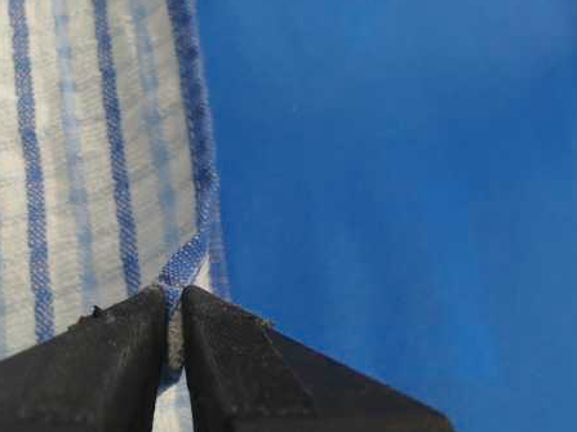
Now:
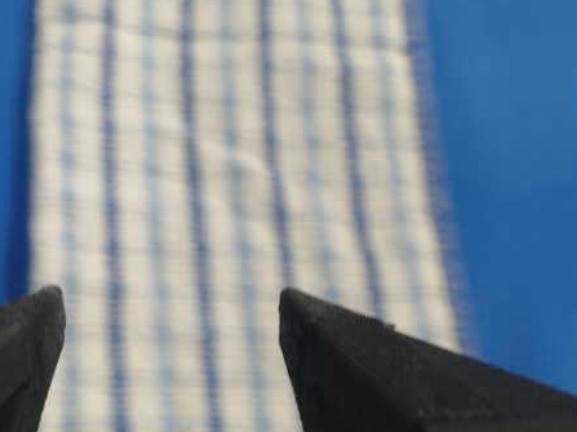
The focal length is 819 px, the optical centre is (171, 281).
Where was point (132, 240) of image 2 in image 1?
out of view
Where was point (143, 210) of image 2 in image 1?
out of view
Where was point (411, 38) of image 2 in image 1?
out of view
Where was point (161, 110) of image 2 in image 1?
out of view
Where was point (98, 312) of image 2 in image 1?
out of view
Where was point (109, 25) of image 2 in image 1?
out of view
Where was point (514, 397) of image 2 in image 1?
on the gripper
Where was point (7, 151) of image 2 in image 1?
out of view
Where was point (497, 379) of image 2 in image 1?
on the gripper
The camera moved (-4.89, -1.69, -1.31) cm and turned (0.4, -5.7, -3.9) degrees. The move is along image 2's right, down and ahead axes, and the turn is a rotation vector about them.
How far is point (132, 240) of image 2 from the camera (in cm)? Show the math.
Same point in image 1: out of view, so can't triangulate
Estimated depth ≈ 24.9 cm
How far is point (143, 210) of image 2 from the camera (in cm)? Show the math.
Same point in image 1: out of view, so can't triangulate
Estimated depth ≈ 25.2 cm
